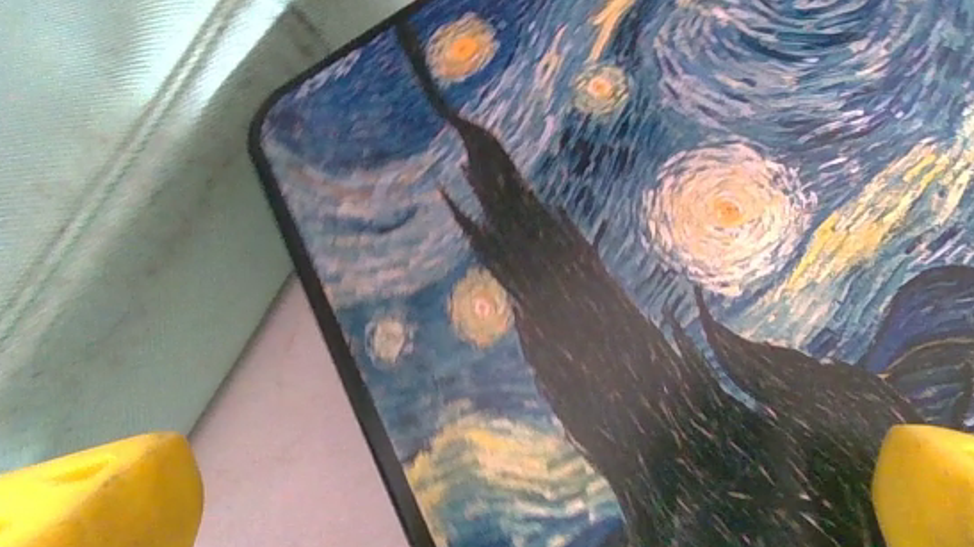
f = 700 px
lateral delta fingertips to the painted box near (755, 134)
Tell me briefly.
=> Maybe 4.6 centimetres right.
To center the gripper on the mint-green case near (114, 47), go left or right? Tell me briefly.
=> I'd say left.
Up or down from the gripper's aim in the wrist cam: how far to the mint-green case near (114, 47)? Tell me briefly.
=> Roughly 2.7 centimetres up.
How far in the gripper's pointing direction does the painted box near (755, 134) lie beyond the fingertips? Tell me briefly.
=> 6.7 centimetres or so.
What is the remaining forward travel for the fingers to reach the mint-green case near (114, 47)? Tell me briefly.
=> The mint-green case near (114, 47): 12.5 centimetres.
How far is the painted box near (755, 134) from the tool's pointing line, up or down, in the wrist camera image? Tell me briefly.
=> That's 2.3 centimetres up, gripper frame.
